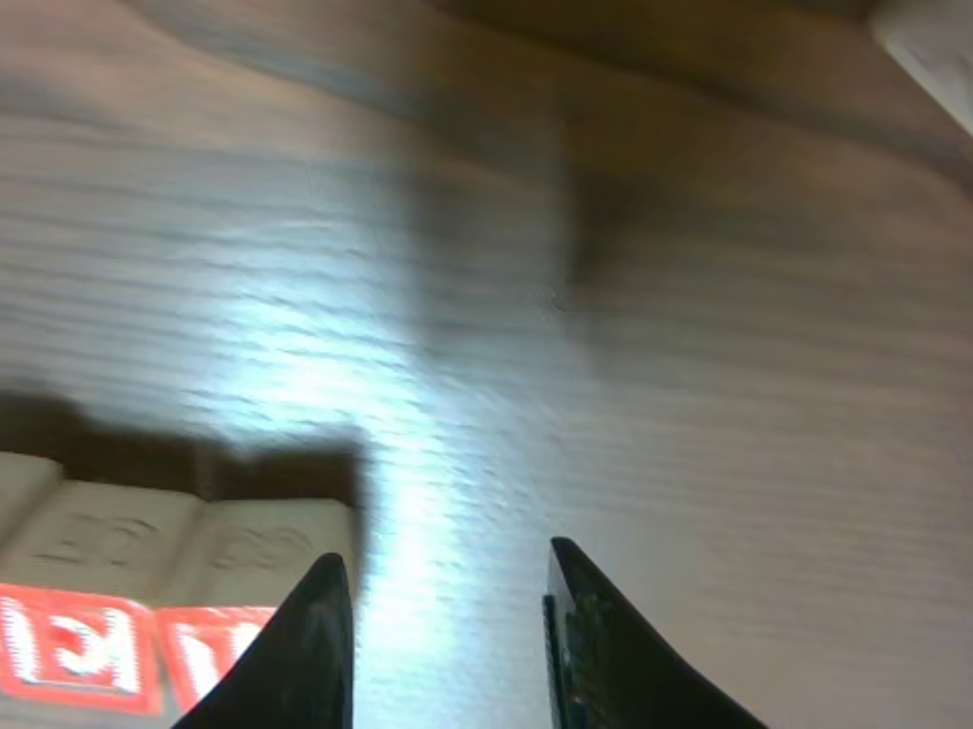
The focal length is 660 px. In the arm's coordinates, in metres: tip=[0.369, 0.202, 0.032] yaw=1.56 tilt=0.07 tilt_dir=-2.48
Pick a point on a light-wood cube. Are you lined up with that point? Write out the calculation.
Light-wood cube: at (100, 543)
Where the gripper would land: (438, 459)
Gap right in the picture ≈ -0.063 m
Gap up in the picture ≈ -0.010 m
Picture right, in the arm's axes = (cos(yaw), sin(yaw)) = (cos(1.56), sin(1.56)) = (0.011, 1.000)
Picture up, in the arm's axes = (-sin(yaw), cos(yaw)) = (-1.000, 0.011)
Move = gap right * picture right + gap up * picture up = -0.063 * (0.011, 1.000) + (-0.010) * (-1.000, 0.011) = (0.009, -0.063) m
Goal = tip + move = (0.369, 0.202) + (0.009, -0.063) = (0.378, 0.139) m
Length of the move = sqrt(0.009^2 + (-0.063)^2) = 0.064 m
Lined up (within 0.02 m)? 0.064 >= 0.02, so no
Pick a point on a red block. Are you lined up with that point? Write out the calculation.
Red block: at (73, 657)
Where the gripper would land: (438, 459)
Gap right in the picture ≈ -0.065 m
Gap up in the picture ≈ -0.026 m
Picture right, in the arm's axes = (cos(yaw), sin(yaw)) = (cos(1.56), sin(1.56)) = (0.011, 1.000)
Picture up, in the arm's axes = (-sin(yaw), cos(yaw)) = (-1.000, 0.011)
Move = gap right * picture right + gap up * picture up = -0.065 * (0.011, 1.000) + (-0.026) * (-1.000, 0.011) = (0.025, -0.065) m
Goal = tip + move = (0.369, 0.202) + (0.025, -0.065) = (0.394, 0.137) m
Length of the move = sqrt(0.025^2 + (-0.065)^2) = 0.070 m
Lined up (within 0.02 m)? 0.070 >= 0.02, so no
